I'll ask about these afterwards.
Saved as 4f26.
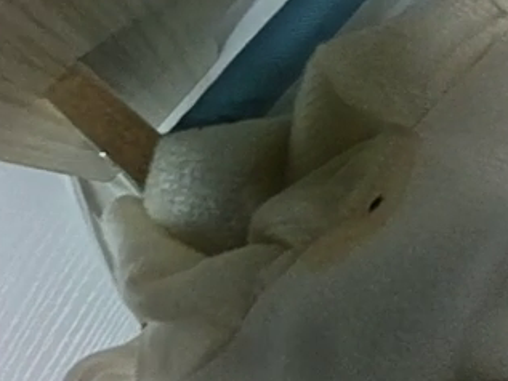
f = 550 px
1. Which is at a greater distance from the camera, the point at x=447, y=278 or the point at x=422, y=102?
The farther one is the point at x=422, y=102.
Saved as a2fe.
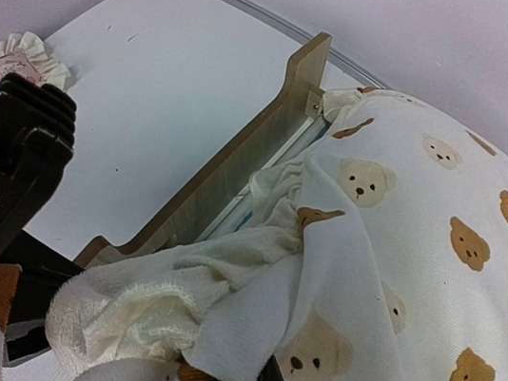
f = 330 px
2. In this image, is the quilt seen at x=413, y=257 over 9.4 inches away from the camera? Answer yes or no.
no
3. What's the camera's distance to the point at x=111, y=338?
About 4.0 inches.
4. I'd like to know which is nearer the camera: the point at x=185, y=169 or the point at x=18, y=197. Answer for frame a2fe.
Closer: the point at x=18, y=197
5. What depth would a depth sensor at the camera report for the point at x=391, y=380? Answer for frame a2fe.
It's roughly 4.2 inches from the lens.
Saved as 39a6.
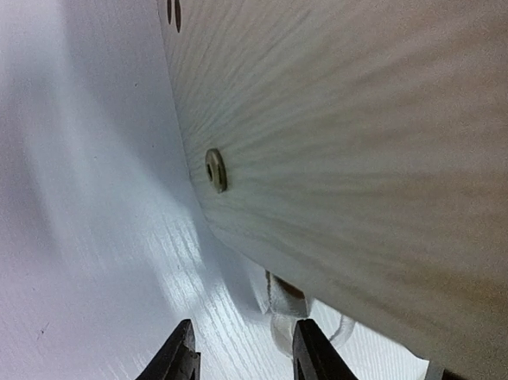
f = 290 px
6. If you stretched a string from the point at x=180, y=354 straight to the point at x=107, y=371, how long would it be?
The distance is about 2.6 inches.
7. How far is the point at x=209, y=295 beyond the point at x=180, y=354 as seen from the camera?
It's 2.1 inches deeper.
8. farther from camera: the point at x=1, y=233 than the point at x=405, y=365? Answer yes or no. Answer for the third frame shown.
no
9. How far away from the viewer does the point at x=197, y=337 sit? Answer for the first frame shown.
Looks like 3.8 inches.
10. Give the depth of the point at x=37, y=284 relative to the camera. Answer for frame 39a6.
3.7 inches or so.
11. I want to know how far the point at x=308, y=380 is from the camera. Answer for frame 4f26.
Approximately 3.2 inches.
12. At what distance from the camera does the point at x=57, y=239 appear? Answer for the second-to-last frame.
Somewhere near 14.2 inches.
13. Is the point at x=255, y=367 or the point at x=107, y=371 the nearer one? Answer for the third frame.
Going with the point at x=107, y=371.
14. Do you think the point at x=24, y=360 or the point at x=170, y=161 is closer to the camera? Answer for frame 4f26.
The point at x=170, y=161 is in front.
